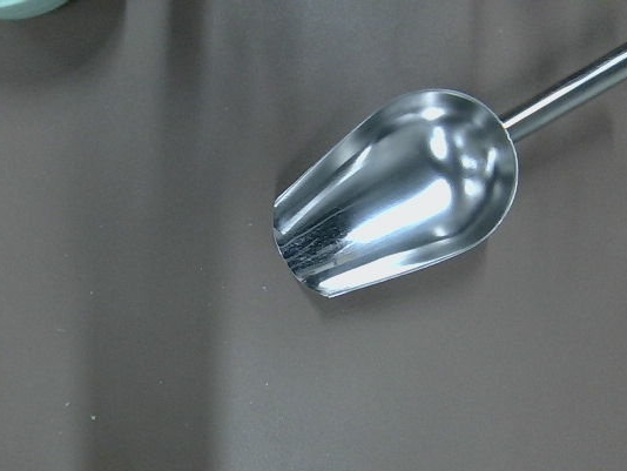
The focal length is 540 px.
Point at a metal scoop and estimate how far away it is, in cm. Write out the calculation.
Position in the image: (398, 194)
Opposite edges: (442, 89), (492, 231)
Size in pixels = √((492 - 442)² + (231 - 89)²) = 151 px
Actual size ≈ 8.8 cm
Distance from the camera = focal length × actual size / size in pixels = 540 × 8.8 / 151 = 31.5 cm
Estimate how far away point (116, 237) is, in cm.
36.0
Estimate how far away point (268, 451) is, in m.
0.361
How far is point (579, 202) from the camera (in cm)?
35.2
